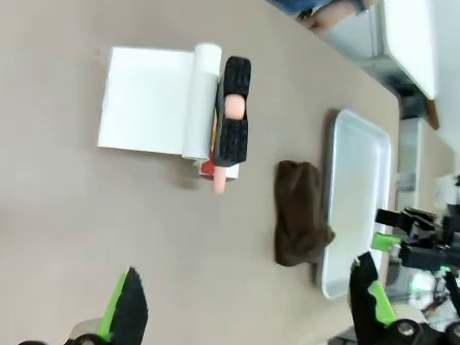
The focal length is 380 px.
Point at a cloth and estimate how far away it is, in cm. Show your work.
Location: (299, 226)
Edge pixels: (303, 162), (305, 261)
Apparent size = √((305 - 303)² + (261 - 162)²) = 99 px
True size ≈ 15.5 cm
Distance = focal length · true size / apparent size = 380 · 15.5 / 99 = 59.5 cm
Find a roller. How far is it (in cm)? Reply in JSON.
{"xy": [219, 121], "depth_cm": 28.8}
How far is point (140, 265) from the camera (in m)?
0.391
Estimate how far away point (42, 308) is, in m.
0.311
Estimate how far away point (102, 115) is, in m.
0.359
